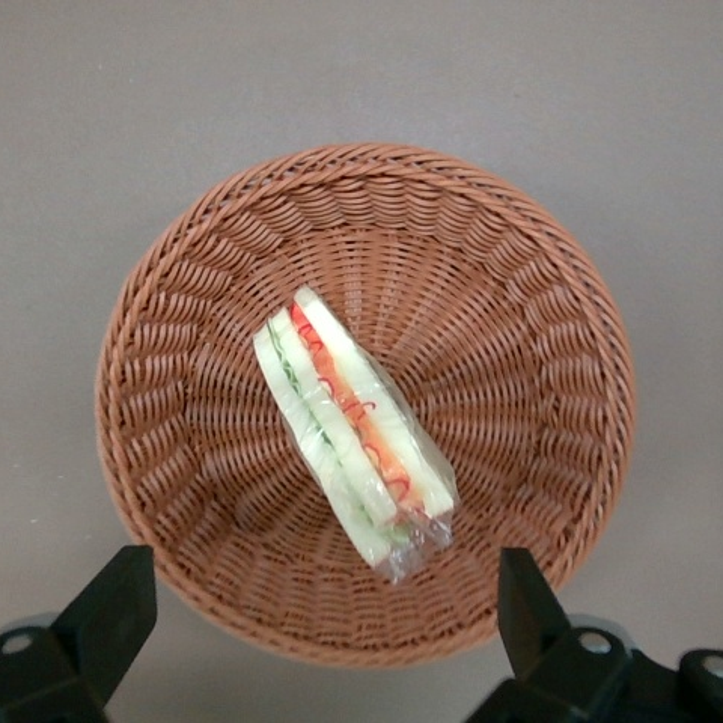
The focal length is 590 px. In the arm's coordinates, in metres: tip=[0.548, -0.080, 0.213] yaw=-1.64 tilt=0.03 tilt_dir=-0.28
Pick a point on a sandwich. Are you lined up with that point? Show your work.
Sandwich: pixel (353, 431)
Going straight down, the gripper lands at: (345, 452)
Error right in the picture ~ 0.003 m
Error up in the picture ~ 0.008 m
Picture right, in the arm's axes = (cos(yaw), sin(yaw)) = (cos(-1.64), sin(-1.64)) = (-0.069, -0.998)
Picture up, in the arm's axes = (-sin(yaw), cos(yaw)) = (0.998, -0.069)
Move = error right * picture right + error up * picture up = 0.003 * (-0.069, -0.998) + 0.008 * (0.998, -0.069) = (0.008, -0.004) m
Goal = tip + move = (0.548, -0.080) + (0.008, -0.004) = (0.556, -0.084) m
Distance to move = sqrt(0.008**2 + (-0.004)**2) = 0.009 m
Lined up (within 0.02 m)? 0.009 < 0.02, so yes
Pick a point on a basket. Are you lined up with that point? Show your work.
Basket: pixel (506, 399)
Going straight down, the gripper lands at: (345, 452)
Error right in the picture ~ 0.095 m
Error up in the picture ~ 0.006 m
Picture right, in the arm's axes = (cos(yaw), sin(yaw)) = (cos(-1.64), sin(-1.64)) = (-0.069, -0.998)
Picture up, in the arm's axes = (-sin(yaw), cos(yaw)) = (0.998, -0.069)
Move = error right * picture right + error up * picture up = 0.095 * (-0.069, -0.998) + 0.006 * (0.998, -0.069) = (-0.001, -0.095) m
Goal = tip + move = (0.548, -0.080) + (-0.001, -0.095) = (0.547, -0.175) m
Distance to move = sqrt((-0.001)**2 + (-0.095)**2) = 0.095 m
Lined up (within 0.02 m)? 0.095 >= 0.02, so no
